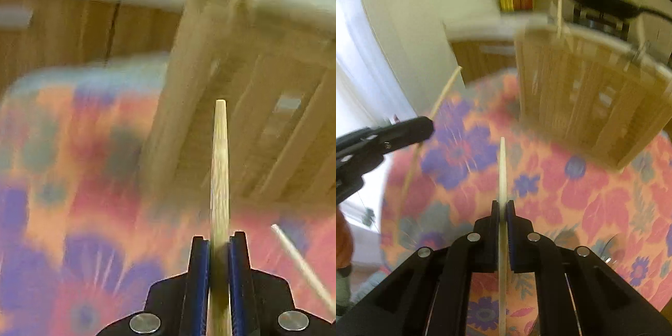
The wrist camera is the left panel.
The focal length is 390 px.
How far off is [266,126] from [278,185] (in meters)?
0.062

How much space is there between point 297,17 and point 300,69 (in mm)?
81

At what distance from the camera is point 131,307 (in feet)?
0.733

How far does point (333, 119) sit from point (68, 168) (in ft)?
0.644

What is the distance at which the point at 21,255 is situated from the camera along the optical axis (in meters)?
0.228

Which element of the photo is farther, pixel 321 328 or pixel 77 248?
pixel 77 248

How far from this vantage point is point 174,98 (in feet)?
0.775

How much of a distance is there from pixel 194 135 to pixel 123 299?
0.373ft

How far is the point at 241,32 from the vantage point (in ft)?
0.640

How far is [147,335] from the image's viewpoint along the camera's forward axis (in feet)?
0.246

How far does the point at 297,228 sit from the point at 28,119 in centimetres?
24.4

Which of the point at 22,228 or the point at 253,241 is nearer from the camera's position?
the point at 22,228

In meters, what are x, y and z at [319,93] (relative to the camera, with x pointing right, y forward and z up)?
(0.093, 0.222, 0.046)

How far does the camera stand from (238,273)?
0.097 metres

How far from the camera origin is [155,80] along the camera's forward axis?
40.5cm

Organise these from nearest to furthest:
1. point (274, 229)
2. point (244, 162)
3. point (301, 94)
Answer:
point (301, 94), point (244, 162), point (274, 229)

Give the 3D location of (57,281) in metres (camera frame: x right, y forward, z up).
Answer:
(-0.069, 0.223, -0.070)

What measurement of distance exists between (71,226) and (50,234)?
0.016 metres

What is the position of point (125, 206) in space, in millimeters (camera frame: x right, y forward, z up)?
(-31, 277, -28)

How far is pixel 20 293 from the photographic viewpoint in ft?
0.690

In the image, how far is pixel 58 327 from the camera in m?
0.203

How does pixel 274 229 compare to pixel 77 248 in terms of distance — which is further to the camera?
pixel 274 229

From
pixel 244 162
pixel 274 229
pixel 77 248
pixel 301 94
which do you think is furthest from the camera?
pixel 274 229
